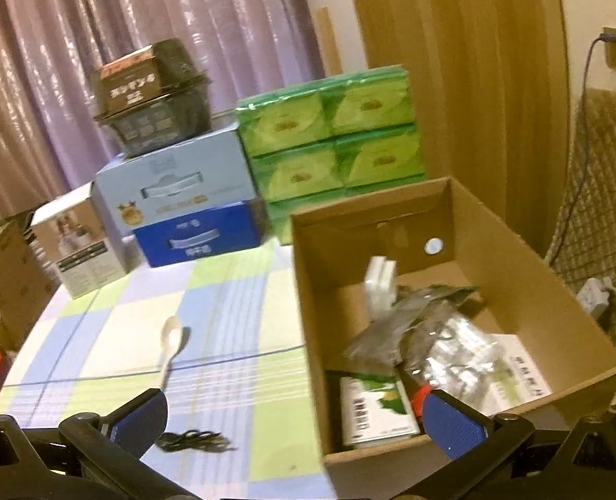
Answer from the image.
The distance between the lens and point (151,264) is 71.3 cm.
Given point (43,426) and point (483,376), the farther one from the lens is point (43,426).
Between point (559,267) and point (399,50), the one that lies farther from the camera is point (559,267).
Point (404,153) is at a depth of 57.8 cm.
